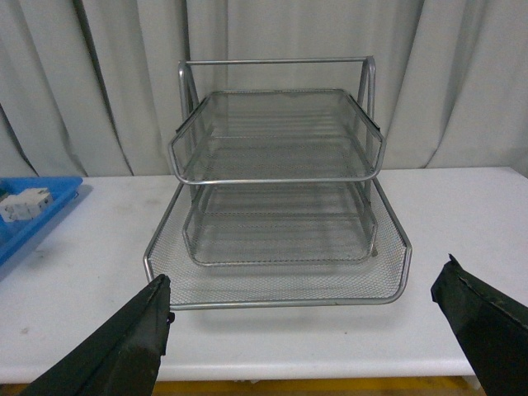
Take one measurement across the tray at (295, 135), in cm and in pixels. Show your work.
Real size ~ 25.0 cm
Edges: (173, 138), (380, 134)
Apparent size = sqrt((380 - 173)**2 + (138 - 134)**2) = 207 px
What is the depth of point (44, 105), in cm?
63.9
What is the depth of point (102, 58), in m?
0.596
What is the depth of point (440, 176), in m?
0.706
